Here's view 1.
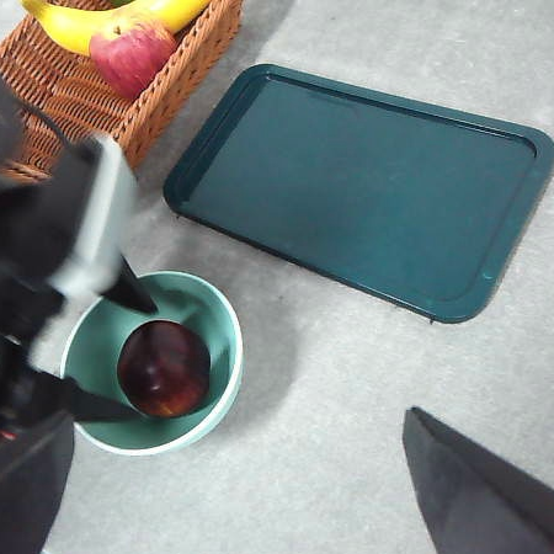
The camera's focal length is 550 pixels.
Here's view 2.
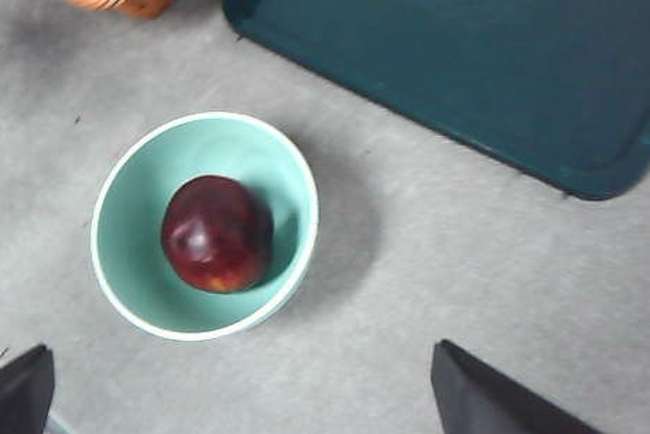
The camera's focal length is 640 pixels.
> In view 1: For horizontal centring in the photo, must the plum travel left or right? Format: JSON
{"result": "right"}
